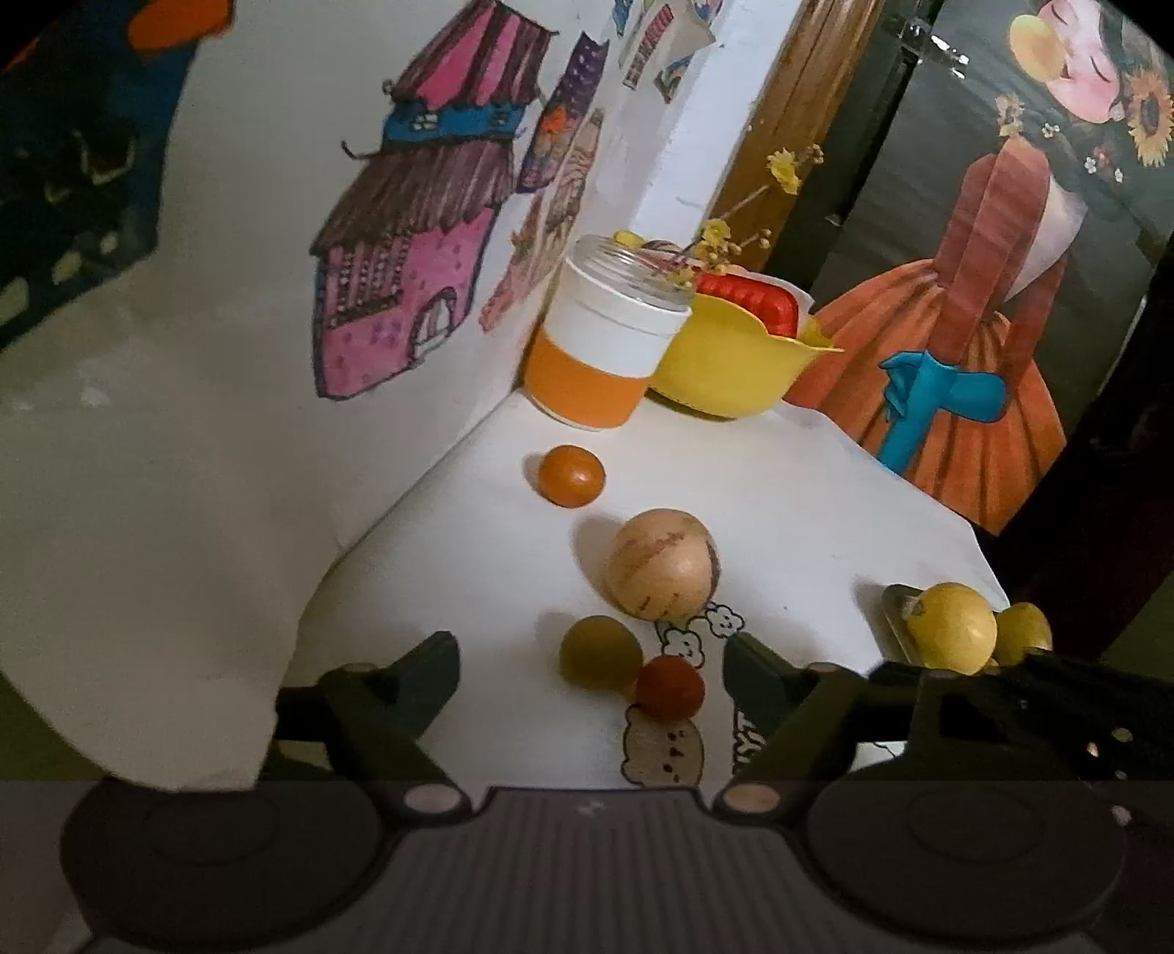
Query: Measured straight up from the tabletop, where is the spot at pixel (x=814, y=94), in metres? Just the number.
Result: 0.330
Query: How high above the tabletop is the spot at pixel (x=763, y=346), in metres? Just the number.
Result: 0.083
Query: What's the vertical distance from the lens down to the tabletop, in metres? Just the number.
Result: 0.154
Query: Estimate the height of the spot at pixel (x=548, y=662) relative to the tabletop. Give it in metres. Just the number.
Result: 0.000
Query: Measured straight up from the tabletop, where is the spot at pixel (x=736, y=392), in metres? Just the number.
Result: 0.037
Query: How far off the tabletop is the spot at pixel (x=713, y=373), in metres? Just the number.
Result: 0.046
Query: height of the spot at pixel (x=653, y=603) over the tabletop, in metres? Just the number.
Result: 0.017
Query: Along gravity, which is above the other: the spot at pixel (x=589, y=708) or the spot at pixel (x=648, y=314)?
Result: spot at pixel (x=648, y=314)
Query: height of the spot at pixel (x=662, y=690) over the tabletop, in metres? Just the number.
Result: 0.016
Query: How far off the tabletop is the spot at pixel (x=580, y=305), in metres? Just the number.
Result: 0.074
